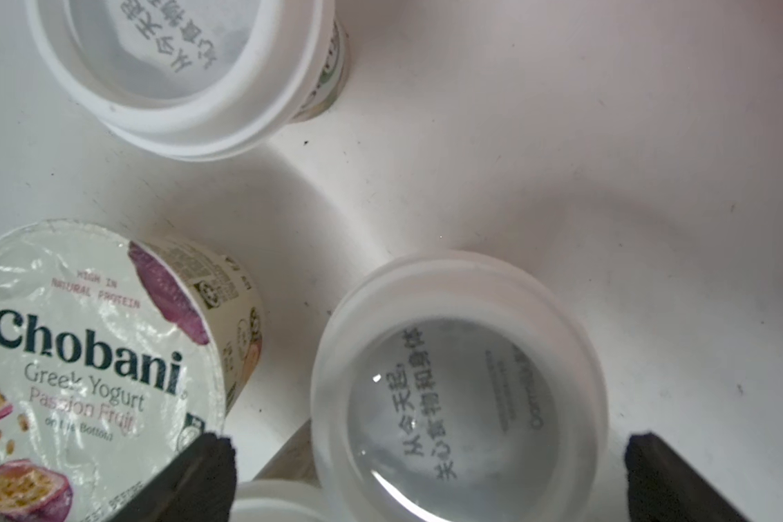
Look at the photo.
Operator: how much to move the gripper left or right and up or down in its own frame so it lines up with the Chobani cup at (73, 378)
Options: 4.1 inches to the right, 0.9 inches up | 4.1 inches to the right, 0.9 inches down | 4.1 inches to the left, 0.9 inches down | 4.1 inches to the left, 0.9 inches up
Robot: 4.1 inches to the left, 0.9 inches down
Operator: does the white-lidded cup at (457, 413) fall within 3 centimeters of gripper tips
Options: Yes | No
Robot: Yes
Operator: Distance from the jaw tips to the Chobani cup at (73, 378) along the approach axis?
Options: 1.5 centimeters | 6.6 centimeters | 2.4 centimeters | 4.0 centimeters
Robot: 4.0 centimeters
